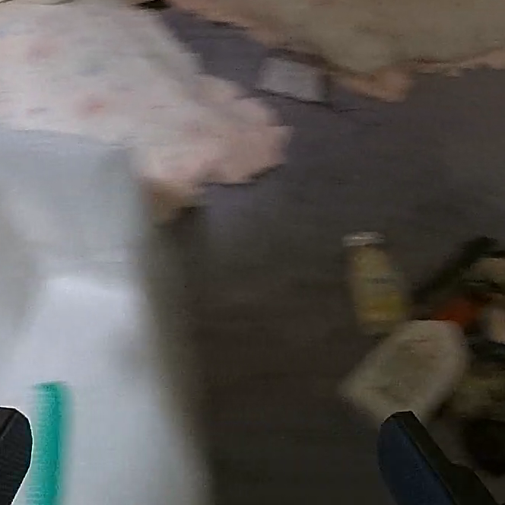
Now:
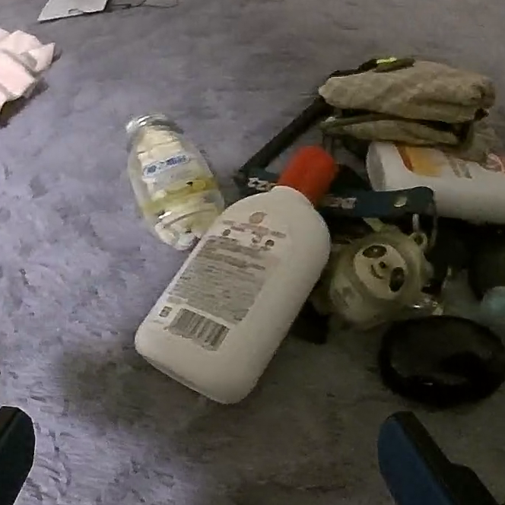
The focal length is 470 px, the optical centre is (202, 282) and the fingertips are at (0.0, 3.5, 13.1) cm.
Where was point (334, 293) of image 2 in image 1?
[457, 393]
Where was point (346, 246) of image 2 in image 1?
[471, 368]
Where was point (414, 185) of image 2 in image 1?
out of view
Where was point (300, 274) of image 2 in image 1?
[447, 379]
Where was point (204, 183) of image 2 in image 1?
[400, 303]
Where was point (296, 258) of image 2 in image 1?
[447, 370]
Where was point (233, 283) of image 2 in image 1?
[413, 374]
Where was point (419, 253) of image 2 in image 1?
out of view
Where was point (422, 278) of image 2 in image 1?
[504, 398]
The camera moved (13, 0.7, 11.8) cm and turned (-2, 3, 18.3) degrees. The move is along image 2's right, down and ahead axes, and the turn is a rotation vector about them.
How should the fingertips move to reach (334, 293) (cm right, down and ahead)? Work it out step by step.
Same point in image 1: (457, 393)
Lens distortion: too large to triangulate
Depth ≈ 20.0 cm
Right of the camera = (x - centre x) · depth / focal length = (334 - 202) · 20.0 / 470 = 5.6 cm
Down from the camera = (y - centre y) · depth / focal length = (293 - 282) · 20.0 / 470 = 0.5 cm
From the fingertips = (right, down, depth) - fingertips = (5.6, 0.5, 20.0) - (0.0, 3.5, 13.1) = (5.6, -3.0, 6.9) cm
Between the fingers? no
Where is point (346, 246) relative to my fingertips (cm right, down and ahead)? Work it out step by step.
Same point in image 1: (471, 368)
Lens distortion: too large to triangulate
Depth ≈ 20.5 cm
Right of the camera ≈ 6.5 cm
Down from the camera ≈ -1.6 cm
From the fingertips = (right, down, depth) - fingertips = (6.5, -1.6, 20.5) - (0.0, 3.5, 13.1) = (6.5, -5.1, 7.4) cm
Between the fingers? no
